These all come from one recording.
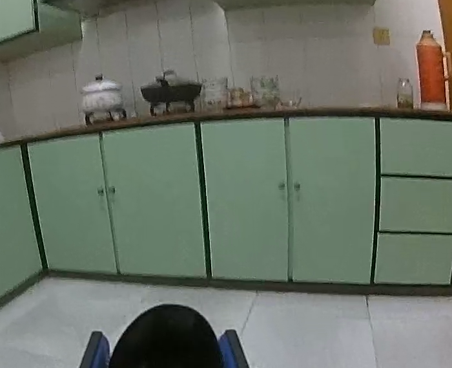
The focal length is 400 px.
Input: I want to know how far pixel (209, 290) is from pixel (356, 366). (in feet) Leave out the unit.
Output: 2.7
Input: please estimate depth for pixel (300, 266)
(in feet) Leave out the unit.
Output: 5.5
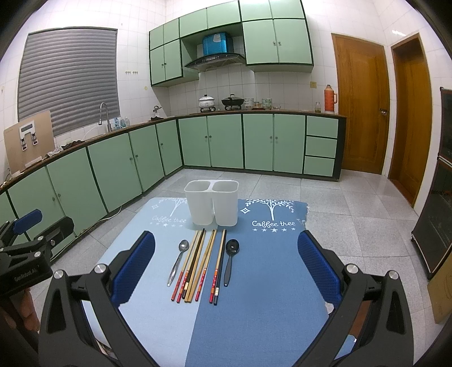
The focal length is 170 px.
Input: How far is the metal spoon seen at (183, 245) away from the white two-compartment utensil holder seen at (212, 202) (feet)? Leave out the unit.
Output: 0.5
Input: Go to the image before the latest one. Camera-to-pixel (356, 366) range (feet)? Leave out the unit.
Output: 3.7
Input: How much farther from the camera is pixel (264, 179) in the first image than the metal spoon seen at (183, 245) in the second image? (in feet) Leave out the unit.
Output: 3.9
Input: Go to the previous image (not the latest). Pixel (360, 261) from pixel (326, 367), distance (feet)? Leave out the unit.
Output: 1.8
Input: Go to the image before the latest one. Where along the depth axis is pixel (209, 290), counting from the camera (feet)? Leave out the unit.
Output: 5.8
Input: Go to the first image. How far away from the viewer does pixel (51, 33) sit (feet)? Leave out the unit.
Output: 6.5
